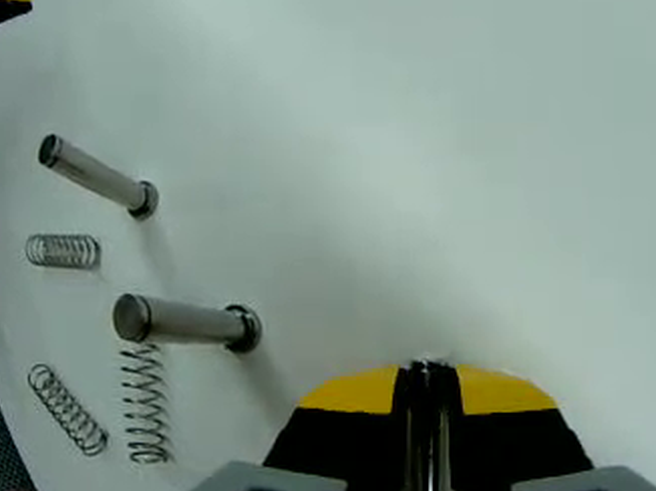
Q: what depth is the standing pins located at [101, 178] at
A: 14.8 centimeters
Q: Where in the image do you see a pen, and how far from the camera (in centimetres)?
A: Not in frame
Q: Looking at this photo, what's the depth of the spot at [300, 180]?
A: 15.9 centimeters
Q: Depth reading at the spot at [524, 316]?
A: 12.4 centimeters
